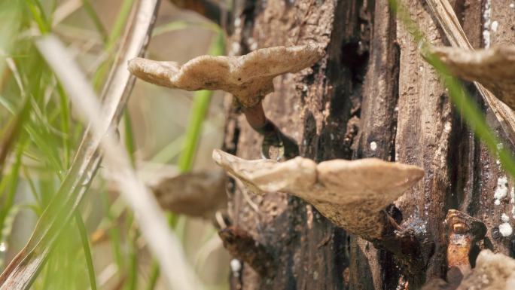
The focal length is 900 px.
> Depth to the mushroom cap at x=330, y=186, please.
18.0 cm
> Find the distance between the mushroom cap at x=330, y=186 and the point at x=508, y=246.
5.4 cm
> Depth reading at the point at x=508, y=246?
20.8 cm
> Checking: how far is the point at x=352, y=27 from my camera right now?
24.6 cm
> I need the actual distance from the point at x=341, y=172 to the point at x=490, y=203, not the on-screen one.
5.4 cm
